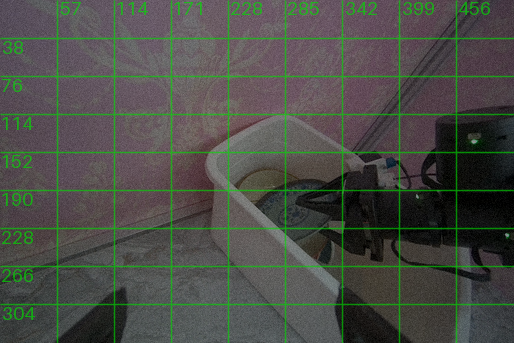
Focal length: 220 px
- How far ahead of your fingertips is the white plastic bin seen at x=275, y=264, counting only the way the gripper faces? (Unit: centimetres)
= 14.1
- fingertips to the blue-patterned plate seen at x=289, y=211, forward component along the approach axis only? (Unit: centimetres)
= 21.0
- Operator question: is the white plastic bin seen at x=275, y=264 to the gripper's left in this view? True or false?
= False
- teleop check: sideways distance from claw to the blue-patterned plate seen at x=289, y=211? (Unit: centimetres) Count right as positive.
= +9.2
